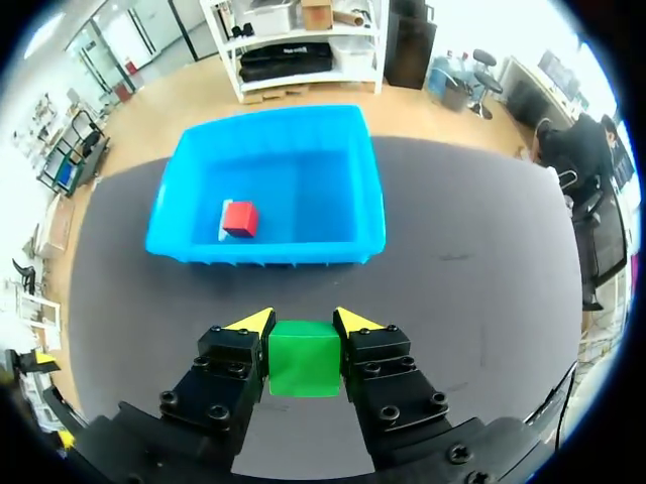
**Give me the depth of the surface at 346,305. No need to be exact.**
Somewhere near 208 millimetres.

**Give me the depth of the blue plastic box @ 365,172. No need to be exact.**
Somewhere near 182 millimetres.

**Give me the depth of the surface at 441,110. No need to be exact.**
Somewhere near 1248 millimetres.

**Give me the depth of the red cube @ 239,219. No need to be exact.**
Somewhere near 215 millimetres.

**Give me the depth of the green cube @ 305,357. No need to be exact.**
Somewhere near 84 millimetres.

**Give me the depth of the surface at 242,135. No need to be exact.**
Somewhere near 238 millimetres.

